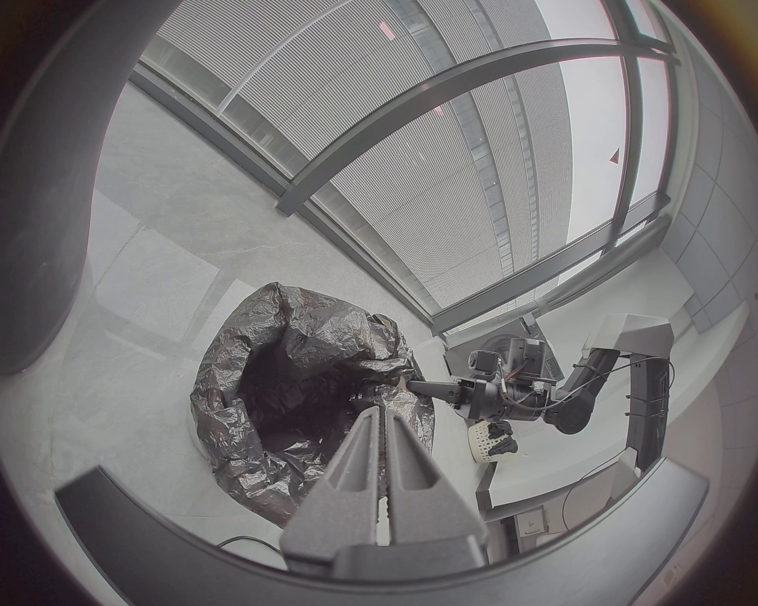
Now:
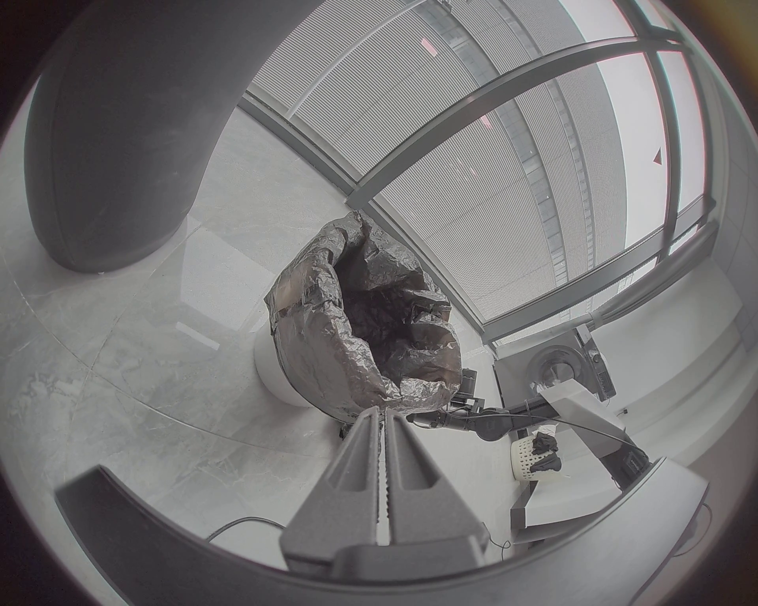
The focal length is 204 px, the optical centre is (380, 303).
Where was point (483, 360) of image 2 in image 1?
[433, 351]
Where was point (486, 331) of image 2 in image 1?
[436, 324]
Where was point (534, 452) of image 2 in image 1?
[490, 437]
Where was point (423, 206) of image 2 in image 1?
[365, 205]
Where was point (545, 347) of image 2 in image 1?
[493, 336]
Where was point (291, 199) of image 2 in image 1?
[207, 215]
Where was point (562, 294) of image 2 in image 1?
[509, 285]
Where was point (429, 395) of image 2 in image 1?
hidden
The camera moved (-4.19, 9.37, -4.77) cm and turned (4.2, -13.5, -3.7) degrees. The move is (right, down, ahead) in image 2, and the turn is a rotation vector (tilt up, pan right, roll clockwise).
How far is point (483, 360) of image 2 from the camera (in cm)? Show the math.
In image 1: (433, 351)
Lens distortion: too large to triangulate
Depth by eye ≈ 127.9 cm
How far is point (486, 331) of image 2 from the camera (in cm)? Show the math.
In image 1: (436, 324)
Lens distortion: too large to triangulate
Depth by eye ≈ 146.5 cm
